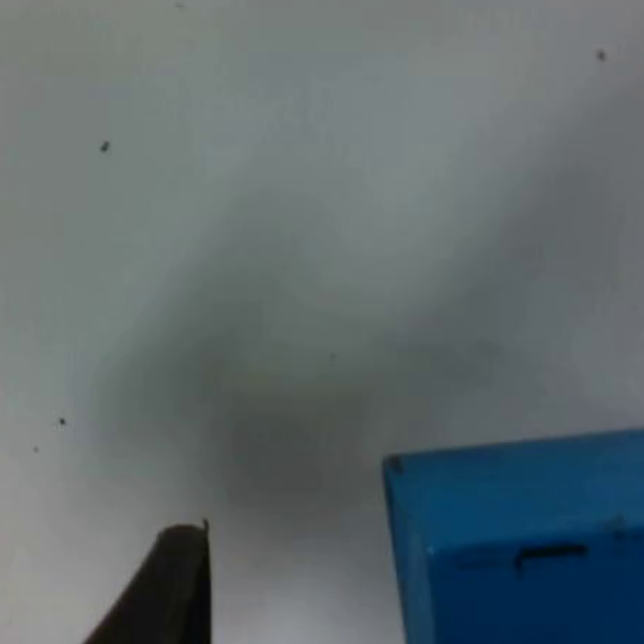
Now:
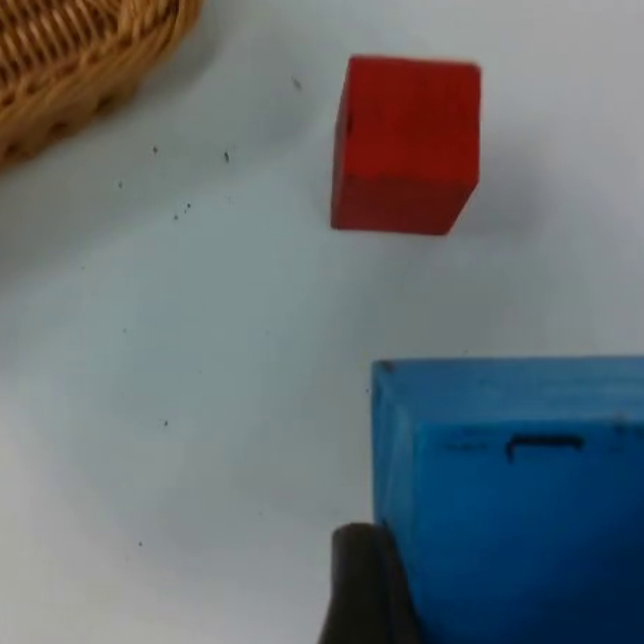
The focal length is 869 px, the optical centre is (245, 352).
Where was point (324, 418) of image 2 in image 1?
[461, 144]
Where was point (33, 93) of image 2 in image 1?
out of view
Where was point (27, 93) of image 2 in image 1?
out of view
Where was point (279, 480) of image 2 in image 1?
[352, 292]
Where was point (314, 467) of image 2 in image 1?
[433, 261]
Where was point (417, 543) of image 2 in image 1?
on the gripper
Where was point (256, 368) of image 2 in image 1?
[300, 21]
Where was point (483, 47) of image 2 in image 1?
out of view
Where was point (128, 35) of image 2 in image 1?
out of view
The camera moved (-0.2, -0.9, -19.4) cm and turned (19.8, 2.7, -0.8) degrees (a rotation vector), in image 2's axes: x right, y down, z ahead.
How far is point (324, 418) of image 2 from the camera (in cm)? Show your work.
In image 1: (461, 144)
Lens distortion: small
Corrected for the turn = (461, 144) rotated by (-19.8, -2.7, 0.8) degrees = (414, 452)
Parallax in x = 414 − 324 = 90 px
Pixels from centre = 414 − 245 = 169 px
Depth = (focal length × move right − pixels from centre × move ahead) ÷ parallax = (869 × (-0.2) − 169 × (-19.4)) ÷ 90 = (-173.8 − (-3278.6)) ÷ 90 = 3104.8 ÷ 90 = 34.5 cm
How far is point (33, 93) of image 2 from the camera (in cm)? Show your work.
In image 1: out of view, so can't triangulate
Estimated depth ≈ 30.3 cm
